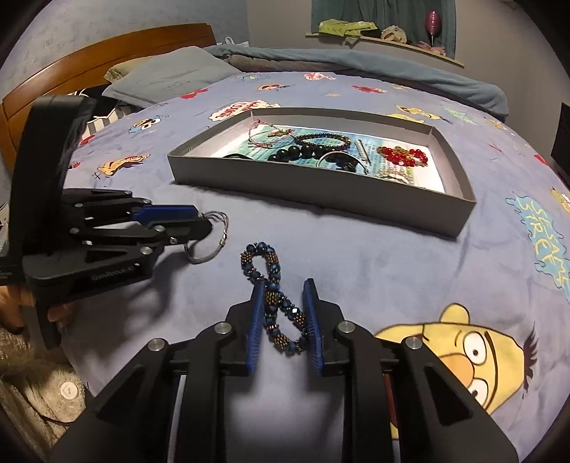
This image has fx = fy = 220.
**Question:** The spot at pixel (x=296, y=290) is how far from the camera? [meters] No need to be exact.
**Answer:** 0.13 m

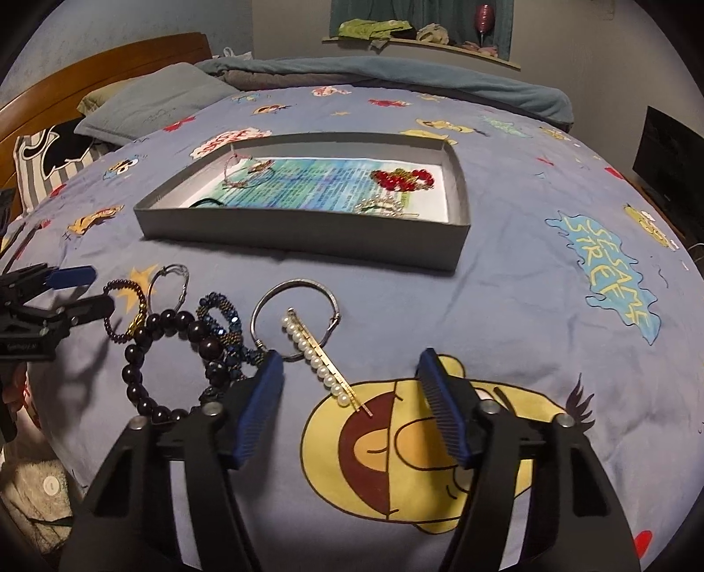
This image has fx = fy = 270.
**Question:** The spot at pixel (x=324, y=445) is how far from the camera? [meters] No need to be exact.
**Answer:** 0.11 m

